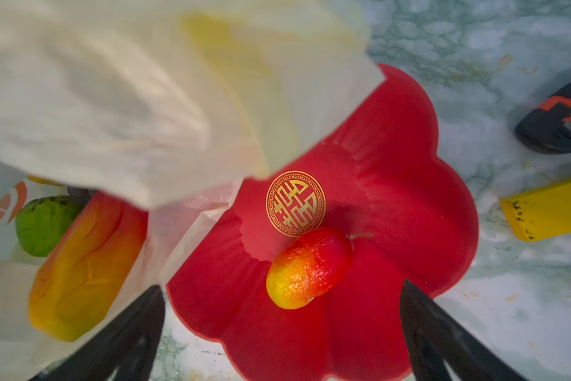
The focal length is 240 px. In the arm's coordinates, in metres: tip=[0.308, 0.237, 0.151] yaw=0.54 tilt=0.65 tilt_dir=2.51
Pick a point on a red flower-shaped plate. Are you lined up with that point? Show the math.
Red flower-shaped plate: pixel (372, 183)
Where the gripper would land, going straight down: (313, 245)
Gap right in the image ~ 0.048 m
Gap up in the image ~ 0.046 m
Image right, in the arm's axes = (cos(yaw), sin(yaw)) = (cos(0.54), sin(0.54)) = (0.858, 0.514)
Image up, in the arm's axes = (-sin(yaw), cos(yaw)) = (-0.514, 0.858)
Move = gap right * image right + gap up * image up = 0.048 * (0.858, 0.514) + 0.046 * (-0.514, 0.858) = (0.018, 0.064) m
Goal = tip + move = (0.308, 0.237) + (0.018, 0.064) = (0.326, 0.301) m
Distance to move = sqrt(0.018**2 + 0.064**2) = 0.066 m
Lined up (within 0.02 m)? 0.066 >= 0.02, so no
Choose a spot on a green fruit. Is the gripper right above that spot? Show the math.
Green fruit: pixel (45, 217)
Where the gripper would land, going straight down: (313, 245)
Gap right in the image ~ -0.289 m
Gap up in the image ~ 0.014 m
Image right, in the arm's axes = (cos(yaw), sin(yaw)) = (cos(0.54), sin(0.54)) = (0.858, 0.514)
Image up, in the arm's axes = (-sin(yaw), cos(yaw)) = (-0.514, 0.858)
Move = gap right * image right + gap up * image up = -0.289 * (0.858, 0.514) + 0.014 * (-0.514, 0.858) = (-0.255, -0.137) m
Goal = tip + move = (0.308, 0.237) + (-0.255, -0.137) = (0.053, 0.100) m
Distance to move = sqrt((-0.255)**2 + (-0.137)**2) = 0.289 m
Lined up (within 0.02 m)? 0.289 >= 0.02, so no
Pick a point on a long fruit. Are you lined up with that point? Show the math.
Long fruit: pixel (81, 276)
Where the gripper would land, going straight down: (313, 245)
Gap right in the image ~ -0.127 m
Gap up in the image ~ -0.008 m
Image right, in the arm's axes = (cos(yaw), sin(yaw)) = (cos(0.54), sin(0.54)) = (0.858, 0.514)
Image up, in the arm's axes = (-sin(yaw), cos(yaw)) = (-0.514, 0.858)
Move = gap right * image right + gap up * image up = -0.127 * (0.858, 0.514) + (-0.008) * (-0.514, 0.858) = (-0.105, -0.072) m
Goal = tip + move = (0.308, 0.237) + (-0.105, -0.072) = (0.203, 0.165) m
Distance to move = sqrt((-0.105)**2 + (-0.072)**2) = 0.127 m
Lined up (within 0.02 m)? 0.127 >= 0.02, so no
